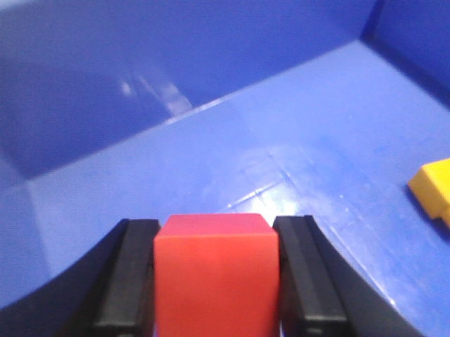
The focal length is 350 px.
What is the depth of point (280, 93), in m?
0.373
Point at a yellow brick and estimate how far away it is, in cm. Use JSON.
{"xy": [434, 188], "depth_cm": 26.6}
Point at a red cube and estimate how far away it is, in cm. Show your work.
Pixel: (214, 270)
Endpoints: (155, 274), (279, 274)
Size in the image = 279 - 155 = 124 px
Actual size: about 3.3 cm
Depth = focal length * actual size / size in the image = 350 * 3.3 / 124 = 9.3 cm
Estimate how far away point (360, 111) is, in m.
0.354
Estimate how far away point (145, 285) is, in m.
0.082
